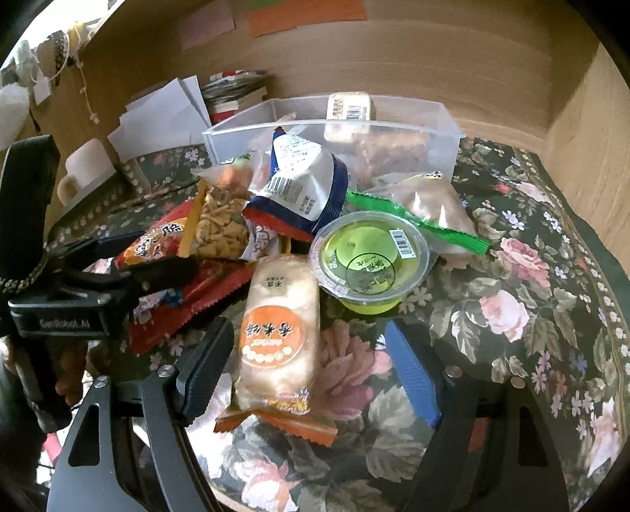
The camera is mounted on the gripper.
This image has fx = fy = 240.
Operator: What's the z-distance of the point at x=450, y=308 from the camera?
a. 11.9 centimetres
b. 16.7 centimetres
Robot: a
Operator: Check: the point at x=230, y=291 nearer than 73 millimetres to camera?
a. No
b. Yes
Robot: a
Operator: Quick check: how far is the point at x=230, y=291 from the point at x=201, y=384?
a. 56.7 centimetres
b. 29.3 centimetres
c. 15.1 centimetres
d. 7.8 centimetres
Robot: d
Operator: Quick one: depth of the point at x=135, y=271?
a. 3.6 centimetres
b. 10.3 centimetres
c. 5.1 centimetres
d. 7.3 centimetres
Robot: b
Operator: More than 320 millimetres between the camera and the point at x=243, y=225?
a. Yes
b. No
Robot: b
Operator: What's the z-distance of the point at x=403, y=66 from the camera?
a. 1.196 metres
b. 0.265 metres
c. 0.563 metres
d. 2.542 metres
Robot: b
